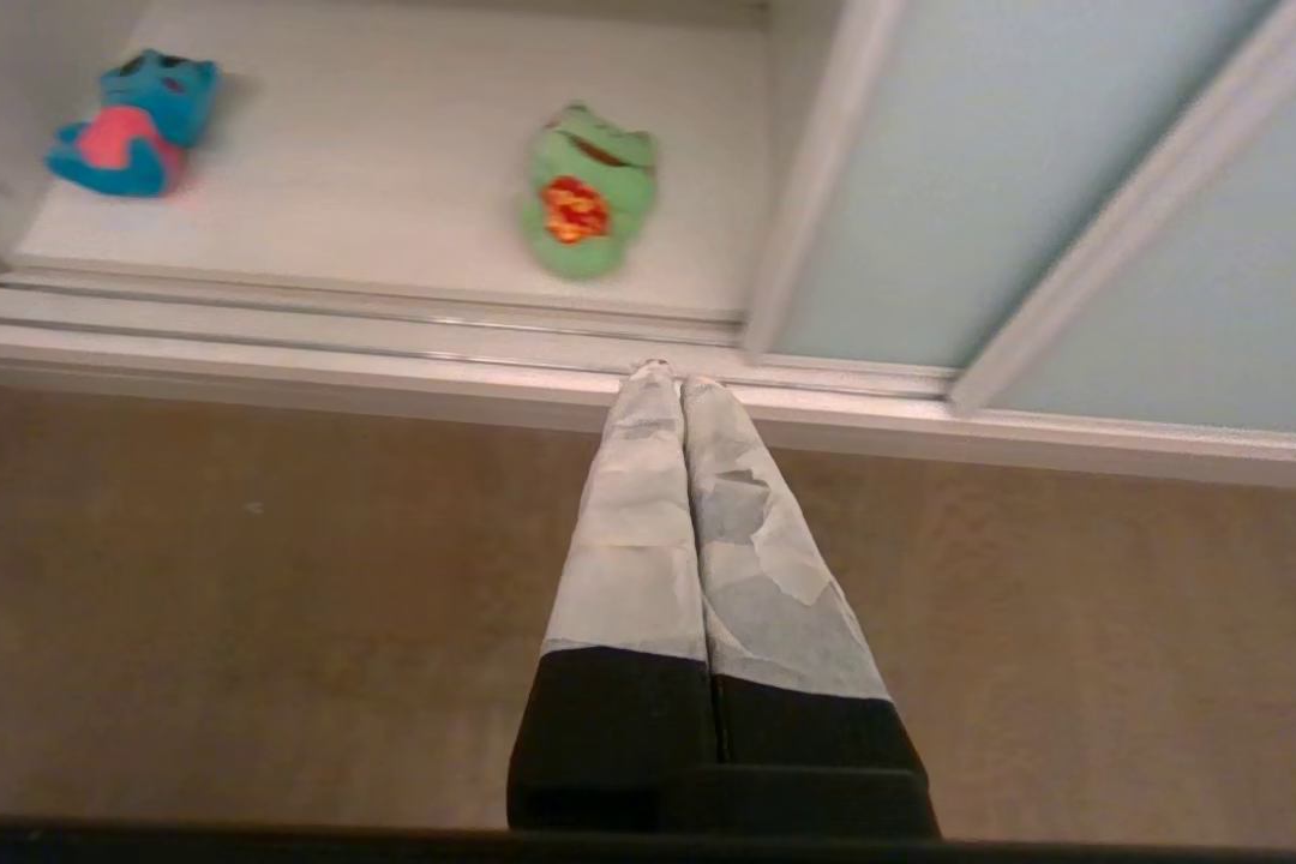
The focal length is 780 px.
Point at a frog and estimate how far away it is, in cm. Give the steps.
Pixel: (586, 205)
Endpoints: (549, 270), (616, 126)
Span in pixels = √((616 − 549)² + (270 − 126)²) = 159 px
Physical span ≈ 15.6 cm
Depth = focal length × physical span / span in pixels = 780 × 15.6 / 159 = 76.5 cm
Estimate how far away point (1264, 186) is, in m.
0.47
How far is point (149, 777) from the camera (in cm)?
62.5
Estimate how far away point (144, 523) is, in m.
0.72
